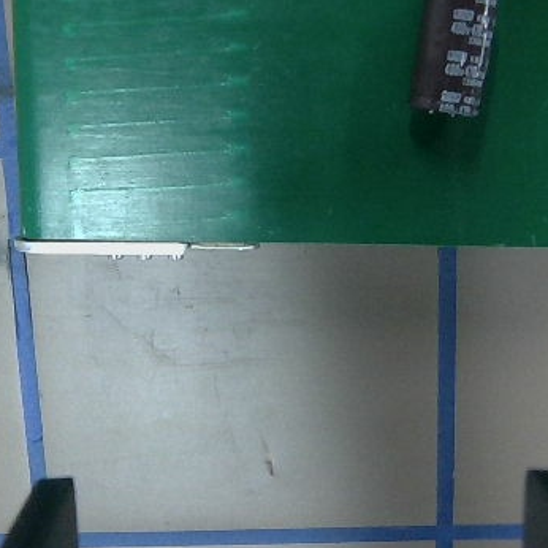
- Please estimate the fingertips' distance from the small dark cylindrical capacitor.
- 8.8 inches
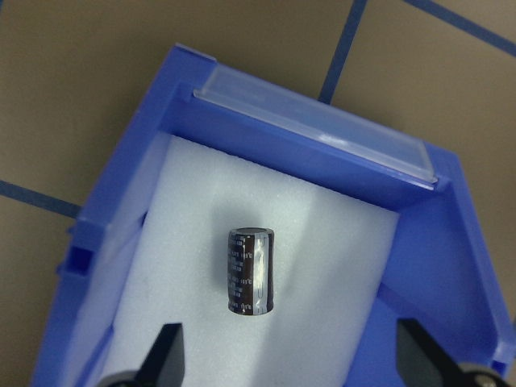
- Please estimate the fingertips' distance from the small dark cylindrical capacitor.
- 2.9 inches
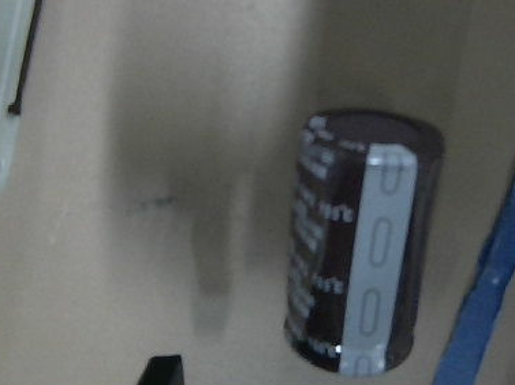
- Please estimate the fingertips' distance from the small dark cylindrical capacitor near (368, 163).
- 2.7 inches
